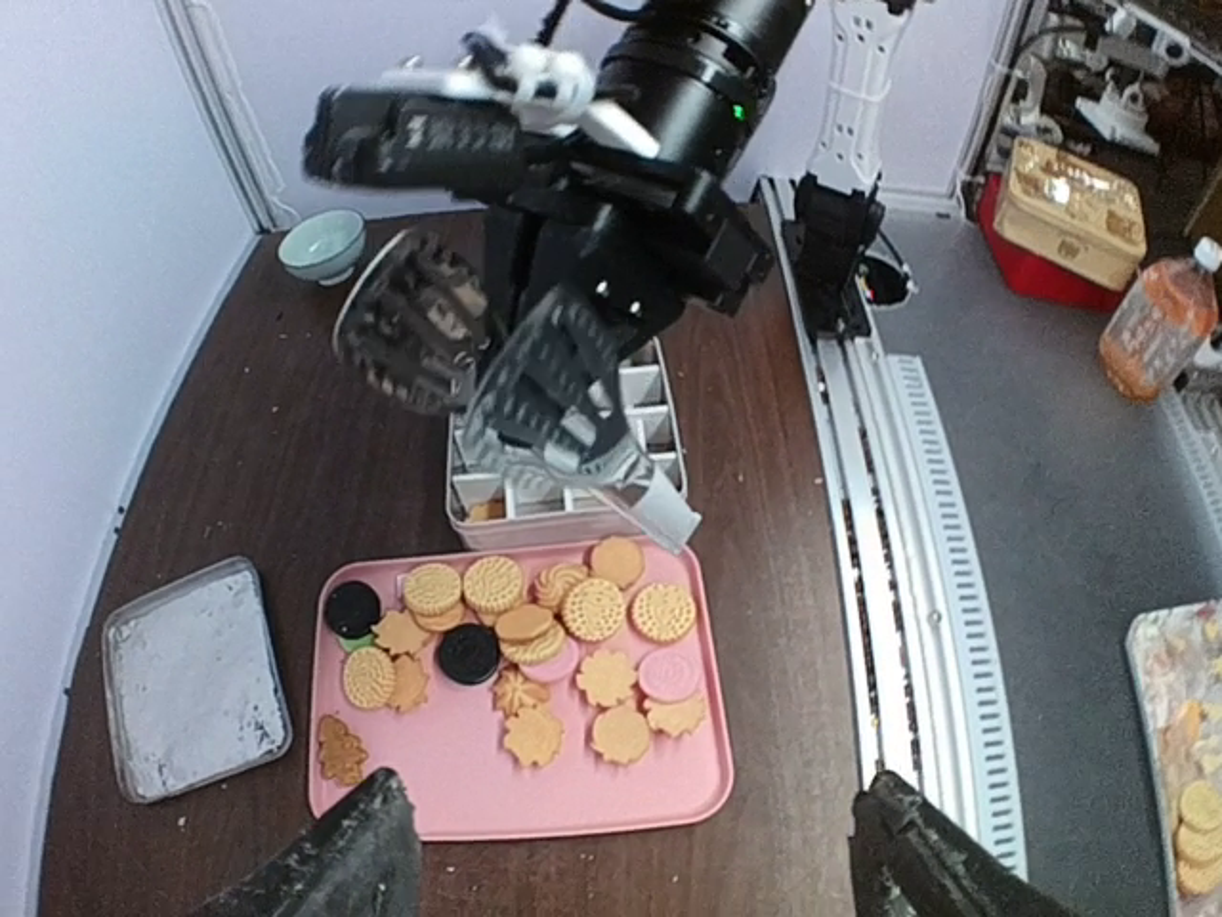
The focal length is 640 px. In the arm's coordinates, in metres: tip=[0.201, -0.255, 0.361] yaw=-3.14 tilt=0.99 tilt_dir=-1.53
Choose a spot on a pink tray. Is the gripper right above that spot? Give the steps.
Pink tray: pixel (468, 788)
Spot straight below the gripper: (665, 837)
Error right in the picture ≈ -0.138 m
Error up in the picture ≈ 0.029 m
Picture right, in the arm's axes = (cos(yaw), sin(yaw)) = (cos(-3.14), sin(-3.14)) = (-1.000, -0.002)
Picture up, in the arm's axes = (-sin(yaw), cos(yaw)) = (0.002, -1.000)
Move = error right · picture right + error up · picture up = -0.138 · (-1.000, -0.002) + 0.029 · (0.002, -1.000) = (0.138, -0.029) m
Target = tip + move = (0.201, -0.255) + (0.138, -0.029) = (0.339, -0.284) m
Distance to move = √(0.138² + (-0.029)²) = 0.141 m
Lined up (within 0.02 m)? 0.141 ≥ 0.02, so no
